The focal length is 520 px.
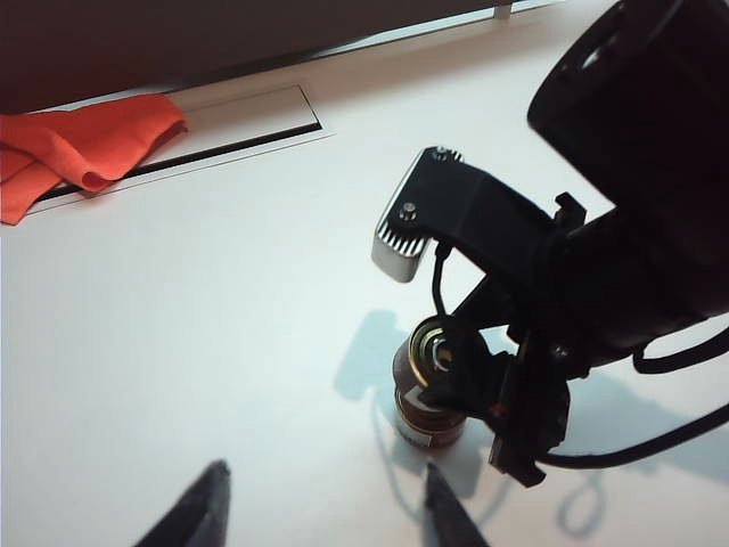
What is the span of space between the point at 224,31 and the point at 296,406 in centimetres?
44.9

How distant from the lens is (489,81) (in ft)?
2.134

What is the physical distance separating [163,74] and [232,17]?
0.354 ft

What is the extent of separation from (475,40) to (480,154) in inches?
9.32

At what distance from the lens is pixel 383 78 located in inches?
25.97

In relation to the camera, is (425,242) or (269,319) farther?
(269,319)

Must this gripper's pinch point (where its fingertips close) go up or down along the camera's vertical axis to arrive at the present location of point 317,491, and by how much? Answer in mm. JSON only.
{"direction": "down", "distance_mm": 112}

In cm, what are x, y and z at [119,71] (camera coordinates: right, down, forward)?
(-29.1, -23.3, 59.4)

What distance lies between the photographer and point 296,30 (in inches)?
24.95

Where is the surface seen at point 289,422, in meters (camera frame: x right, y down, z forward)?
(-0.063, 0.111, 0.389)

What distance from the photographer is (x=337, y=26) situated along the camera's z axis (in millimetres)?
651

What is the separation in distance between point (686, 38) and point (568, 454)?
0.308 metres

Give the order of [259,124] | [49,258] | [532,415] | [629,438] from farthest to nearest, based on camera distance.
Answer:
[259,124] > [49,258] > [629,438] > [532,415]

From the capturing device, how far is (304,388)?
0.405 meters

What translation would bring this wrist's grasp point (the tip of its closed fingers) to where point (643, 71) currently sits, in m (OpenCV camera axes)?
(0.082, -0.093, 0.046)

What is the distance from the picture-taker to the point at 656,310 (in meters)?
0.199

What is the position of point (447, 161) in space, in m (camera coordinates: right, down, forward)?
(0.033, -0.052, 0.237)

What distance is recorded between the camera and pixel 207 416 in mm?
392

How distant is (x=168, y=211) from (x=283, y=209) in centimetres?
11.6

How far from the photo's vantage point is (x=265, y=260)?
483mm

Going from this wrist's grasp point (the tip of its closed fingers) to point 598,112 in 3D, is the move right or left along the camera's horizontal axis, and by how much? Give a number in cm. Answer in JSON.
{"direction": "right", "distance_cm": 7.6}

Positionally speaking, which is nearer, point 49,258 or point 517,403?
point 517,403

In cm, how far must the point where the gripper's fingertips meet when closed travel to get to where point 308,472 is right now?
29.2

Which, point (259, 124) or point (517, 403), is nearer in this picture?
point (517, 403)

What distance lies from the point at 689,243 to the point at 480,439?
0.804ft

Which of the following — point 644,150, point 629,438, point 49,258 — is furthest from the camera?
point 49,258

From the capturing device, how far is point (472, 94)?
0.636 metres
